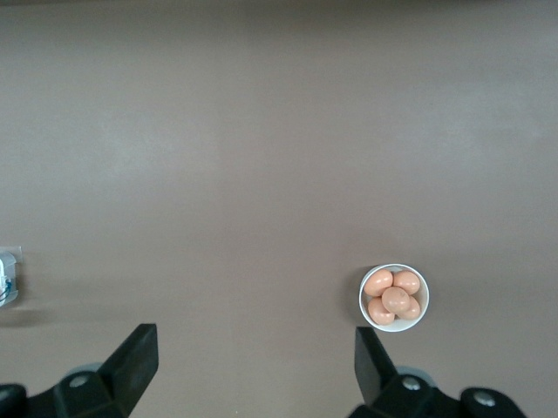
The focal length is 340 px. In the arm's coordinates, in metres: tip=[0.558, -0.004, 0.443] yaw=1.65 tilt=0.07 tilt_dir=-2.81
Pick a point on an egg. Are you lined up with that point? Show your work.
Egg: pixel (380, 280)
Where the gripper would land: (277, 230)
Offset right in the image ≈ 0.174 m
Offset up in the image ≈ -0.084 m
Image right, in the arm's axes = (cos(yaw), sin(yaw)) = (cos(1.65), sin(1.65)) = (-0.079, 0.997)
Image up, in the arm's axes = (-sin(yaw), cos(yaw)) = (-0.997, -0.079)
Move = offset right × image right + offset up × image up = 0.174 × (-0.079, 0.997) + (-0.084) × (-0.997, -0.079) = (0.070, 0.180) m
Target = tip + move = (0.558, -0.004) + (0.070, 0.180) = (0.628, 0.176) m
Distance to move = √(0.070² + 0.180²) = 0.193 m
Lined up (within 0.02 m)? 0.193 ≥ 0.02, so no
